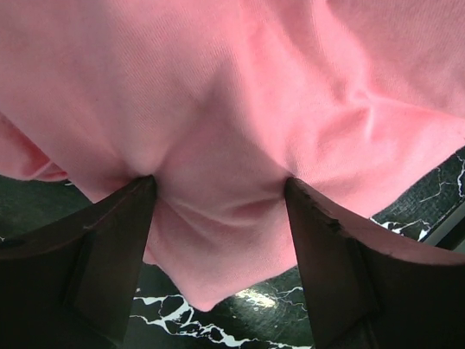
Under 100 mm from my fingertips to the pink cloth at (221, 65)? yes
